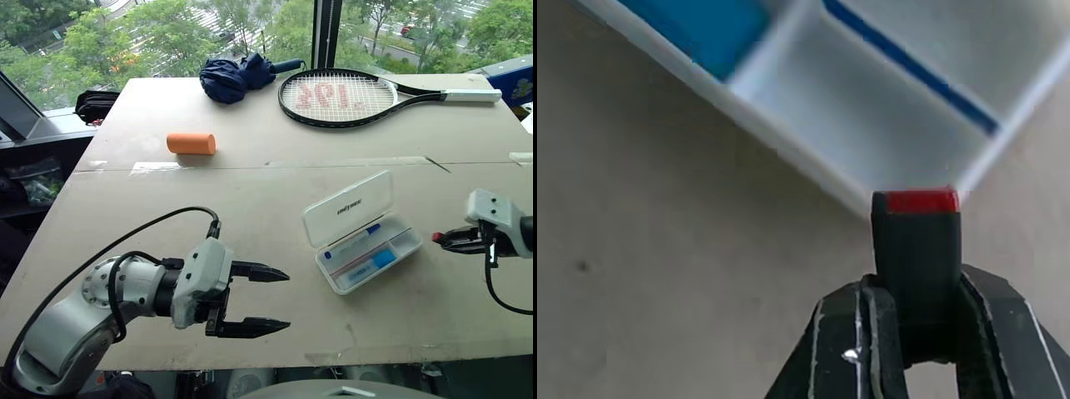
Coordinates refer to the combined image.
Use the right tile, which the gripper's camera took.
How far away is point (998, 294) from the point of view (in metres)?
0.079

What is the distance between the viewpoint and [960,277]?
0.087 meters

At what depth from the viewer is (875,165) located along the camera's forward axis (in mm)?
142

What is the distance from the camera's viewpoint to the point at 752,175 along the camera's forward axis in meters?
0.150

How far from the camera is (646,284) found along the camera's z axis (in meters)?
0.149

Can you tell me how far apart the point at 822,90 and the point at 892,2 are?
3.3 cm

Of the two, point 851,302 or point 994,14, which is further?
point 994,14

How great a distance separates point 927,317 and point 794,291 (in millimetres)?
64

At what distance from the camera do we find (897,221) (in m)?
0.086

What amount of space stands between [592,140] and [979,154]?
0.355 feet

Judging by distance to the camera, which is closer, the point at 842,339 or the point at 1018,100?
the point at 842,339

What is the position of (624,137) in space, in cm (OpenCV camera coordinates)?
(-5.0, -1.7, 15.4)

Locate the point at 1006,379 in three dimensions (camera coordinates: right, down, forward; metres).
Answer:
(0.025, 0.022, 0.061)

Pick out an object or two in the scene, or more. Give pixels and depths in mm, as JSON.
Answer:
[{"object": "red marker", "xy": [915, 249], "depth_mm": 86}]

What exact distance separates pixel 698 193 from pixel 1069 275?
4.20 inches

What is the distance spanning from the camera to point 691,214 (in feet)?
0.491

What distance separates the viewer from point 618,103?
0.155m
